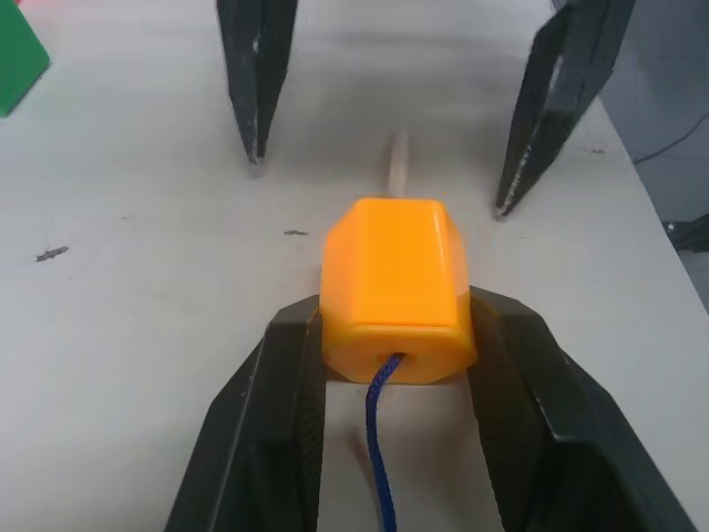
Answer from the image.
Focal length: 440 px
### How far into the scene is the yellow-orange block located at (393, 277), counting from the camera in centimetres?
8.1 cm

### camera to pixel (378, 365) distance pls
Use centimetres.
8.5 cm

### From the viewpoint of this shot, is pixel (337, 198) under 30 cm away?
yes

### Between pixel (314, 497) and the yellow-orange block located at (393, 277), how far is it in centimetres?
3.9 cm

### farther from camera: pixel (419, 136) or pixel (67, 235)?
pixel (419, 136)

